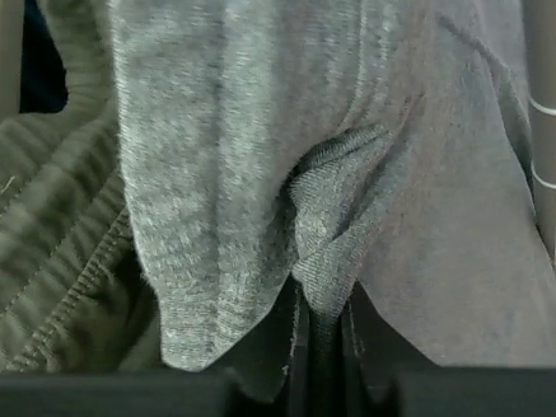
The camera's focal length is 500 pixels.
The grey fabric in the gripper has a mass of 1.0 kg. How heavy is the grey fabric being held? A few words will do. Its mass is 1.0 kg
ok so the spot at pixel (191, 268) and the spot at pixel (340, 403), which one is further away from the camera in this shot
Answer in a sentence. The more distant is the spot at pixel (191, 268).
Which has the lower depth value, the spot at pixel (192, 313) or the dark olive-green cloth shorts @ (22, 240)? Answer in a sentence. It's the spot at pixel (192, 313).
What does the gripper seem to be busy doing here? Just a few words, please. Gripping a piece of clothing
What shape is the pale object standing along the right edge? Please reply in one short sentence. It looks long and narrow, like a post or tube.
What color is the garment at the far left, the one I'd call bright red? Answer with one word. Green
